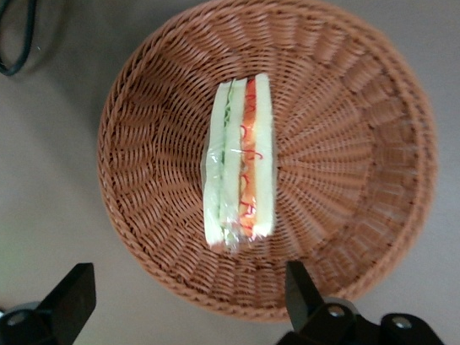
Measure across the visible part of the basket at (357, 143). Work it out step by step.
True size ≈ 29.2 cm
Edge pixels: (104, 203), (428, 105)
Apparent size = √((428 - 104)² + (203 - 105)²) = 338 px
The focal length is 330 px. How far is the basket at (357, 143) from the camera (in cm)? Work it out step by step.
Distance = focal length × true size / apparent size = 330 × 29.2 / 338 = 28.5 cm
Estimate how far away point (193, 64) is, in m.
0.31
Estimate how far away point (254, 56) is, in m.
0.30
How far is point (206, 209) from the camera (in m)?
0.23
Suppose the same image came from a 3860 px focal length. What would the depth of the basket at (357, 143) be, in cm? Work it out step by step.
Distance = focal length × true size / apparent size = 3860 × 29.2 / 338 = 333.5 cm
